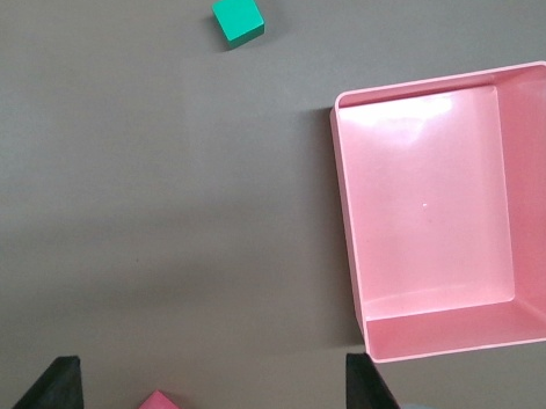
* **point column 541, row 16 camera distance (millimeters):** 592
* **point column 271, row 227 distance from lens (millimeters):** 620
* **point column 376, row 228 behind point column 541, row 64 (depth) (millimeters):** 121
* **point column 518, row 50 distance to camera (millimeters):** 597
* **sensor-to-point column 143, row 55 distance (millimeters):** 582
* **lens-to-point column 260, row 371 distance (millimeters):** 648
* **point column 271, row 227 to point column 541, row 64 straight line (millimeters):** 368
